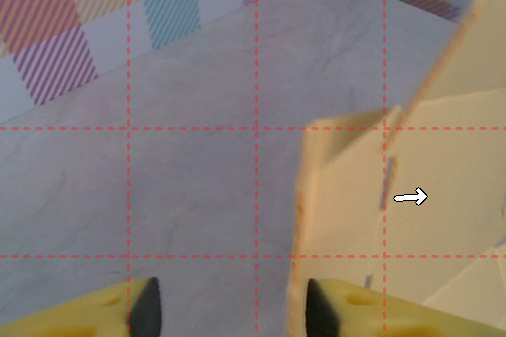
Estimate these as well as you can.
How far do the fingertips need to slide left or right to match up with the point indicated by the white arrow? Right: 76 mm
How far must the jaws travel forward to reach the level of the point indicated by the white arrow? Around 67 mm
